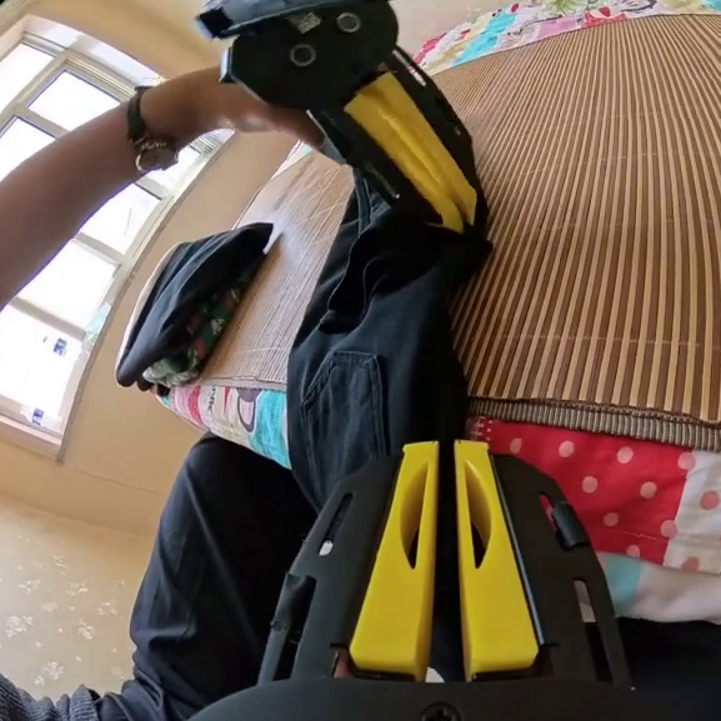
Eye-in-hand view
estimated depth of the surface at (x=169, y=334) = 611 mm
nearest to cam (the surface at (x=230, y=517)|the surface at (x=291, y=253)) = the surface at (x=230, y=517)
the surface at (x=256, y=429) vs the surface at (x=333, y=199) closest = the surface at (x=256, y=429)
